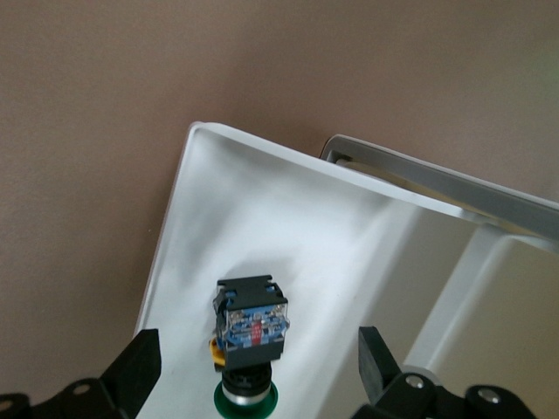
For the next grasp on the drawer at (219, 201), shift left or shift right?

left

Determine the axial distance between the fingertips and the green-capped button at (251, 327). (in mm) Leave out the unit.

19

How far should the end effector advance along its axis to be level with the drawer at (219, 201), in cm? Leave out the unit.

2.3

